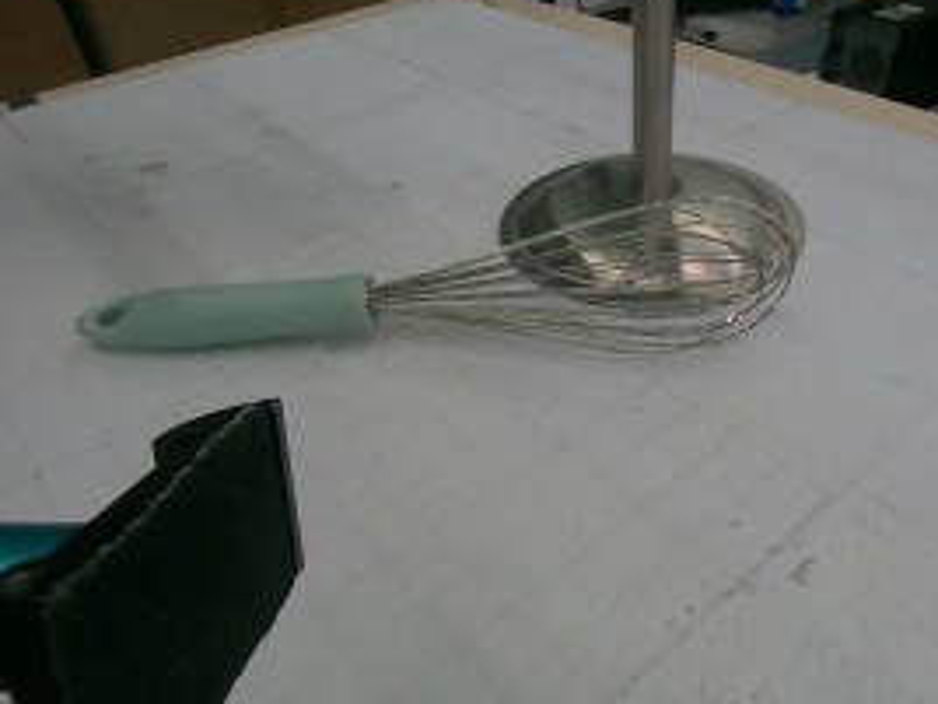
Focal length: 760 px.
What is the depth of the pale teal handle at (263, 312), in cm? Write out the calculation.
Physical span: about 12.2 cm
Edge pixels: (78, 327), (368, 305)
Apparent span = sqrt((368 - 78)^2 + (327 - 305)^2) = 291 px
Depth = focal length * physical span / apparent span = 760 * 12.2 / 291 = 31.9 cm
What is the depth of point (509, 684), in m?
0.201
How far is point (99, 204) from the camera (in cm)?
42.2
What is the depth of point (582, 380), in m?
0.291
